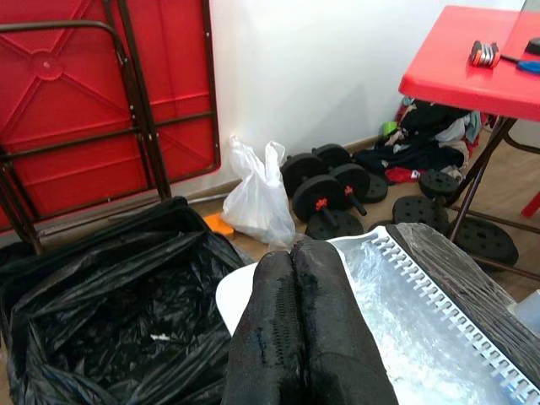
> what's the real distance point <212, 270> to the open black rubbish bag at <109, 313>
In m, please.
0.264
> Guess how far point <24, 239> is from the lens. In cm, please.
97.3
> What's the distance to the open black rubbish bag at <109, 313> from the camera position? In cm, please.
82.8
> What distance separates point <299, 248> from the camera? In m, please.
0.087
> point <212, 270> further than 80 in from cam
No.
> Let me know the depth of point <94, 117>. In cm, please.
95.5
